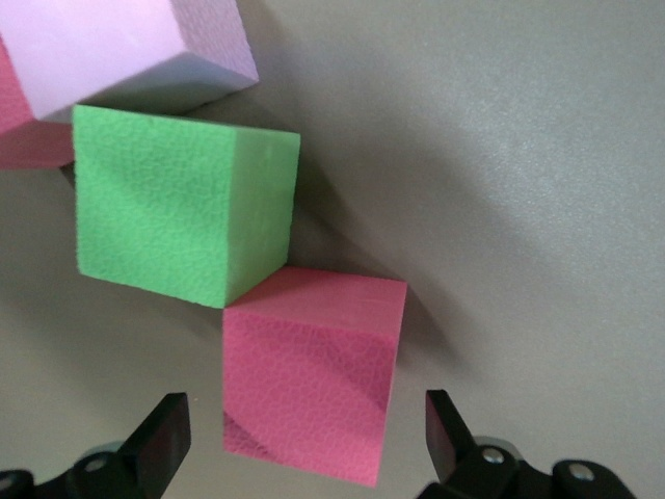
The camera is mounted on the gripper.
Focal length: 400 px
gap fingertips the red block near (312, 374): 37 millimeters
